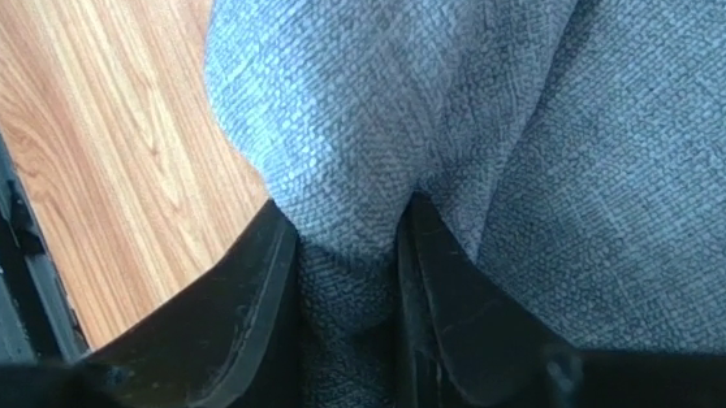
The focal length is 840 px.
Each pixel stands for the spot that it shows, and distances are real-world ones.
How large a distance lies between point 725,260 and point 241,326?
7.0cm

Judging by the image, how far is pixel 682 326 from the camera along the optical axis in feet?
0.41

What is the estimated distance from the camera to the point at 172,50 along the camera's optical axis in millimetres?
198

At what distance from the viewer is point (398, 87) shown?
0.12 m

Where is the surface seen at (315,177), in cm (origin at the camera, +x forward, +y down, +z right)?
(11.4, -0.4, -0.6)

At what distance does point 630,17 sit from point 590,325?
0.161 ft

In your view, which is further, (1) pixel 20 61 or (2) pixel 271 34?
(1) pixel 20 61

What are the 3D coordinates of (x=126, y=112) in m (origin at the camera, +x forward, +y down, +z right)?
(0.219, -0.024, -0.062)

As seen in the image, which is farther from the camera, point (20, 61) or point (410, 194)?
point (20, 61)

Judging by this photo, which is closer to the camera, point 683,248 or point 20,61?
point 683,248

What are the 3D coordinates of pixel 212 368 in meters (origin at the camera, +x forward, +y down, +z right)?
(0.076, 0.014, -0.013)

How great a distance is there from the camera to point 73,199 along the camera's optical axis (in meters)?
0.25

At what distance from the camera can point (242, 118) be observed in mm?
120

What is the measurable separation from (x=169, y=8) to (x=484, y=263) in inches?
3.92

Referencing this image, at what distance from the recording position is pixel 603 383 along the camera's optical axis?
0.116ft

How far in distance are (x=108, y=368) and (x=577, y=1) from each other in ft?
0.27

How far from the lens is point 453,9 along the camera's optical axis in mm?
114

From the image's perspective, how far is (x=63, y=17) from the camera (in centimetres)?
22.7

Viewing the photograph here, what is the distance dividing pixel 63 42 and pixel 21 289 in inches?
4.39

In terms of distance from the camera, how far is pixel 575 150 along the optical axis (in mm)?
128

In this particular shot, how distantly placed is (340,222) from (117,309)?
15.4cm
